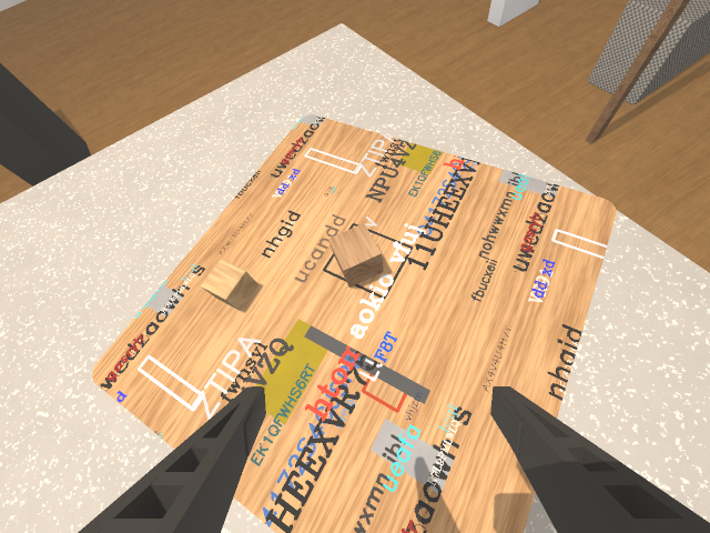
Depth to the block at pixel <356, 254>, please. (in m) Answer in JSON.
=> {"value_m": 0.345}
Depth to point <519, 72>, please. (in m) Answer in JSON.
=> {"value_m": 1.703}
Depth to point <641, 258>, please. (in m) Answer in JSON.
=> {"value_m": 0.350}
